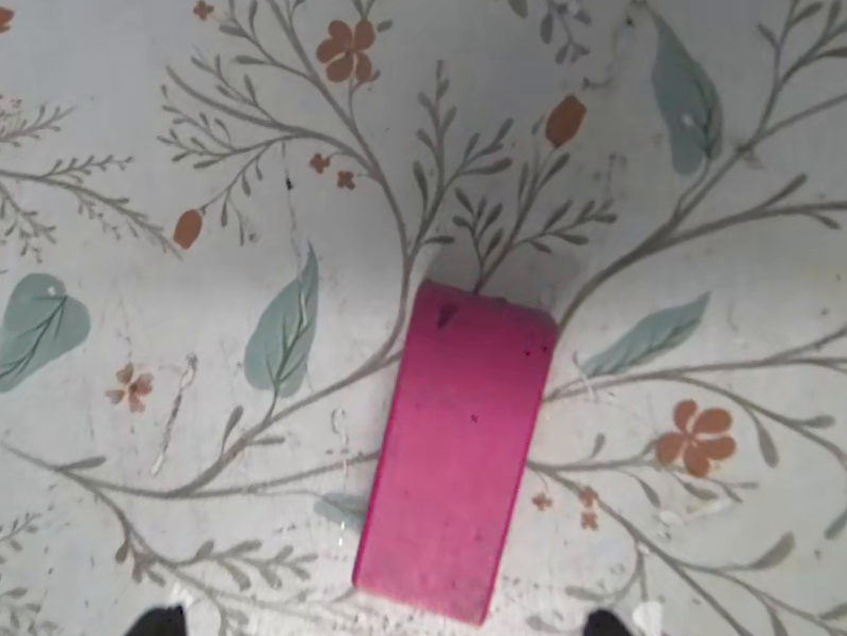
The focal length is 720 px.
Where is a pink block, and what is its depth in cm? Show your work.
Pixel: (477, 351)
Edge pixels: (385, 438), (523, 469)
Apparent span = √((523 − 385)² + (469 − 438)²) = 141 px
Physical span ≈ 2.8 cm
Depth = focal length × physical span / apparent span = 720 × 2.8 / 141 = 14.3 cm
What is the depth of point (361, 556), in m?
0.148
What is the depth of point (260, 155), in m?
0.158
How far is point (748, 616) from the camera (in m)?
0.155
